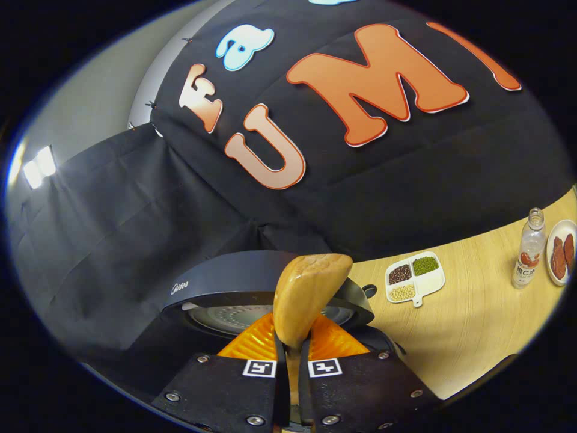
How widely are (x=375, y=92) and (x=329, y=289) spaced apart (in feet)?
1.558

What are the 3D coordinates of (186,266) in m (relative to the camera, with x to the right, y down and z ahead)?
(-0.449, 0.248, 0.744)

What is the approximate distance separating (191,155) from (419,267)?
3.234 feet

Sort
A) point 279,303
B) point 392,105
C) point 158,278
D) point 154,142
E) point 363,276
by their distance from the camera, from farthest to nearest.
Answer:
point 154,142, point 158,278, point 363,276, point 392,105, point 279,303

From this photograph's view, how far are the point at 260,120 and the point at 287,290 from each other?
23.22 inches

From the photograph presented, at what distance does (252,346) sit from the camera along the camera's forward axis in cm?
8.0

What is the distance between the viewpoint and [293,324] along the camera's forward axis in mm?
88

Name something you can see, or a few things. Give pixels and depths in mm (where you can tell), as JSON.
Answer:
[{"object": "cooker lid", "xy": [240, 294], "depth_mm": 116}, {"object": "bottle", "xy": [529, 249]}, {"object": "wooden spoon", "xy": [306, 300], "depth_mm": 86}]

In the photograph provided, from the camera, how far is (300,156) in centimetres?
55.7

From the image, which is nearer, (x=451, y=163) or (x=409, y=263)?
(x=451, y=163)

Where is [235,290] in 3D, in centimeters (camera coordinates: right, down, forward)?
(-3.5, 5.5, 11.5)

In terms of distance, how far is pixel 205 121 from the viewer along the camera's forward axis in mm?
631

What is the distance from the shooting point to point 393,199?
0.490 metres

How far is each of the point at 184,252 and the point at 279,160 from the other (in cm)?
59.6

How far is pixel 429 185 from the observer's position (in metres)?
0.403

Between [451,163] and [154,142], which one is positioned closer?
[451,163]

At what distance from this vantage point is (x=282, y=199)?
735 mm

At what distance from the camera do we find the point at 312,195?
635 millimetres
